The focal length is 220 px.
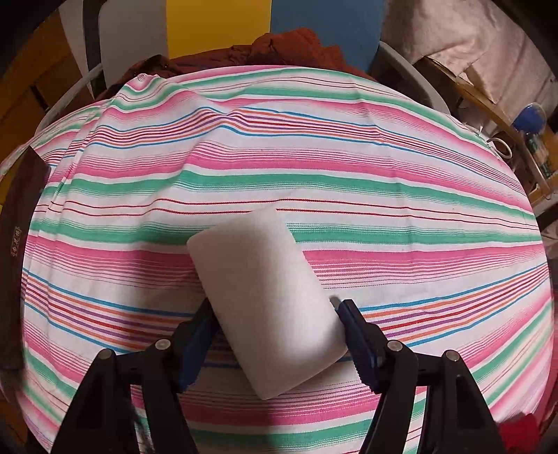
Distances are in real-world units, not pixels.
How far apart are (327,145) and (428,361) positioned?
6.30 inches

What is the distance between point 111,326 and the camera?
0.097 meters

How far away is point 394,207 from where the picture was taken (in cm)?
14.0

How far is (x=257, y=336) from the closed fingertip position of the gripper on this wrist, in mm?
41

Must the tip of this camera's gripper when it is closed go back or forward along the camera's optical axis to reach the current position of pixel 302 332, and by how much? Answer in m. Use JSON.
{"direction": "back", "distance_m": 0.038}

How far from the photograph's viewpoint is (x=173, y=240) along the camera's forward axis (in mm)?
121

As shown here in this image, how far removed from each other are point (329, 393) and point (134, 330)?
0.117m

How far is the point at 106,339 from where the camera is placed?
0.093 metres

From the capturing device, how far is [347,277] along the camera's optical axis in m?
0.120

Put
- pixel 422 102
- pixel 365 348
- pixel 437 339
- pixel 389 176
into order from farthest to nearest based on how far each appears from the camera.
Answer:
pixel 422 102, pixel 389 176, pixel 437 339, pixel 365 348

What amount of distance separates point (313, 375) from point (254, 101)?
21.7 centimetres

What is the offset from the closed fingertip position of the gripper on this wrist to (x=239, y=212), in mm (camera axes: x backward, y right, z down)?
(-2, -25, -56)

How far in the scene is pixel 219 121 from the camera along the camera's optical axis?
15.4 centimetres

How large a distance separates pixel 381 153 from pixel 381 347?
0.155 m

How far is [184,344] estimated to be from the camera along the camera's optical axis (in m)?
0.073

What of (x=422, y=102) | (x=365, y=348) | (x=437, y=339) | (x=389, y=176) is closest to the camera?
(x=365, y=348)

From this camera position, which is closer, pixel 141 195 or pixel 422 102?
pixel 141 195

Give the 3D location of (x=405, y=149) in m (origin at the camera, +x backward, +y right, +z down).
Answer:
(-0.165, 0.122, -0.091)

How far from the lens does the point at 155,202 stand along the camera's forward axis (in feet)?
0.416

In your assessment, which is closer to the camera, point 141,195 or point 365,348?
point 365,348

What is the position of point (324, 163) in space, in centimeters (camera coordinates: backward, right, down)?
(-14.9, 3.4, -5.9)

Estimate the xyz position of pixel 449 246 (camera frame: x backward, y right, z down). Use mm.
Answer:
(-132, 138, 1)

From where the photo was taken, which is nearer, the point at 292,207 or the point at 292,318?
the point at 292,318

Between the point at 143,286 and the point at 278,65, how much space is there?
0.907 ft

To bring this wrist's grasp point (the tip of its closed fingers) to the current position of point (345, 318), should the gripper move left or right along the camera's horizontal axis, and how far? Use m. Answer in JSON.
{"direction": "right", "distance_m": 0.031}

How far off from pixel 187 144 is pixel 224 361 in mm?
151

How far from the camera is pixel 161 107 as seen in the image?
6.31 inches
